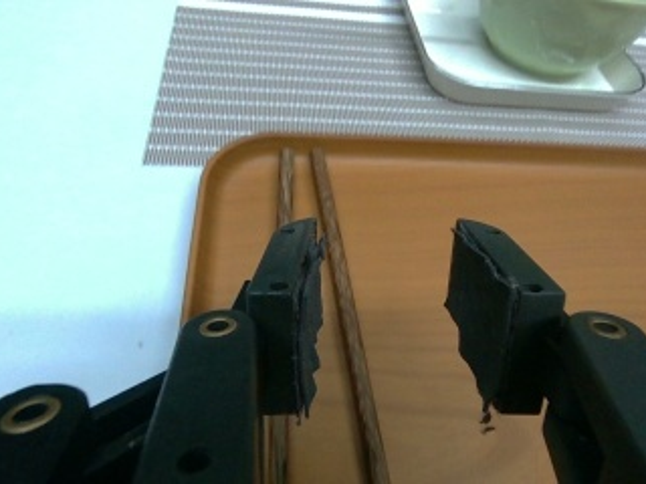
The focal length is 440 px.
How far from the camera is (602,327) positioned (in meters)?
0.07

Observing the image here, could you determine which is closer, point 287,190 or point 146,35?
point 287,190

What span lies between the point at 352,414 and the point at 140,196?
133 mm

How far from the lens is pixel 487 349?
85mm

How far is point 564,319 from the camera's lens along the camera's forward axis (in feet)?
0.24

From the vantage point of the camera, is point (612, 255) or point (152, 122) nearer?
point (612, 255)

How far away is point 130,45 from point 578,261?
0.908ft

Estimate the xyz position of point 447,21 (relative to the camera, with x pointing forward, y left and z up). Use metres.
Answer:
(0.324, -0.094, 0.167)

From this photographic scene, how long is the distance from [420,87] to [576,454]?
0.25 metres

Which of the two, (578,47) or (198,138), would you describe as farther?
(578,47)

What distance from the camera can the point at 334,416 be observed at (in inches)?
5.86

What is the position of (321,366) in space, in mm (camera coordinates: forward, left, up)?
(159, 0, -45)

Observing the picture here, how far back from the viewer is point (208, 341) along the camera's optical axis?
0.07 meters

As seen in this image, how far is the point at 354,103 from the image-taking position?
25.6cm

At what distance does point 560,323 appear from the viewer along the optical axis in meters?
0.07

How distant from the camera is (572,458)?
0.07 meters

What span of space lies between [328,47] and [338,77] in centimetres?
3.4

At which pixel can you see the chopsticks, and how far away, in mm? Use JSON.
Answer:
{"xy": [336, 273], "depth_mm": 181}
